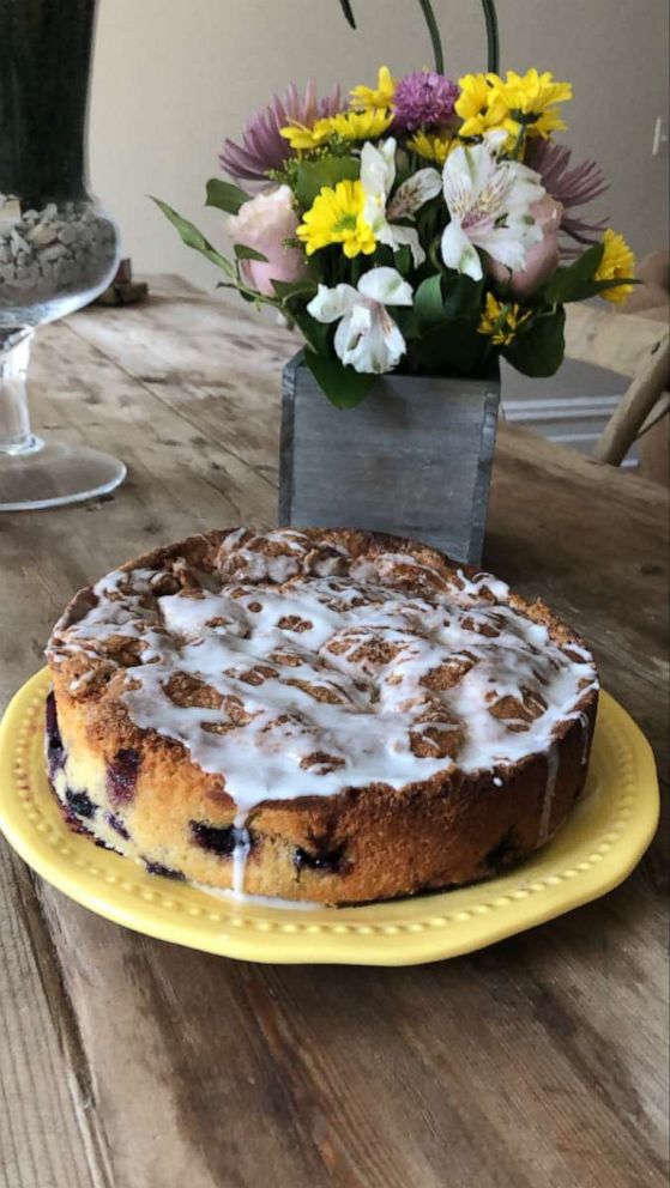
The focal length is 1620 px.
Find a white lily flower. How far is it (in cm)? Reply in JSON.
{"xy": [488, 208], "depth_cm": 86.3}
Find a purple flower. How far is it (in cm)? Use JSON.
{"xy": [267, 133], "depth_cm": 95.3}
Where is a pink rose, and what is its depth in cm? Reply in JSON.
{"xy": [267, 240], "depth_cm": 91.2}
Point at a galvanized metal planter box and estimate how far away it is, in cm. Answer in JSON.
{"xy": [390, 458], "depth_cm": 96.4}
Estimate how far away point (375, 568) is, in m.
0.84
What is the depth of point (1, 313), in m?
1.05
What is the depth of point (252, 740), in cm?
67.4
